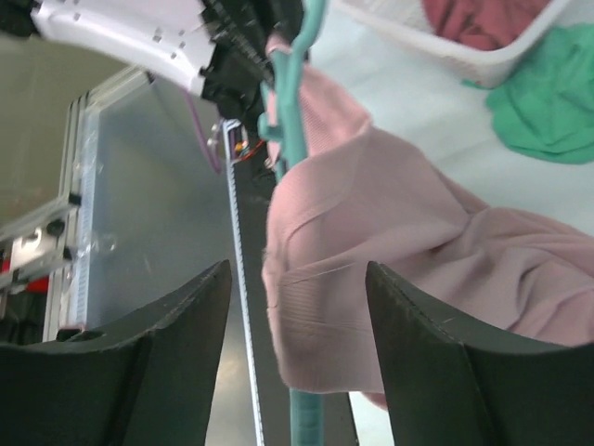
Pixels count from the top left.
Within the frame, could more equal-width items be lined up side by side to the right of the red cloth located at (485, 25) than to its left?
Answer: No.
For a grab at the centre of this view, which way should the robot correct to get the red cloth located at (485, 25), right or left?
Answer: Right.
